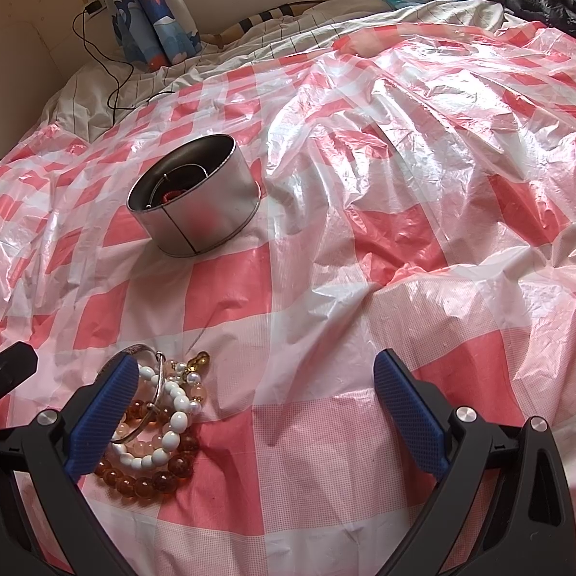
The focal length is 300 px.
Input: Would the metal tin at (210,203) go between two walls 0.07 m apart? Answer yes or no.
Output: No
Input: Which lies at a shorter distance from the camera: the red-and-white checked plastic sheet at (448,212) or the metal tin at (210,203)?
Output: Should be the red-and-white checked plastic sheet.
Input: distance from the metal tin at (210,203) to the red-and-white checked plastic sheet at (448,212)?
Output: roughly 0.155 m
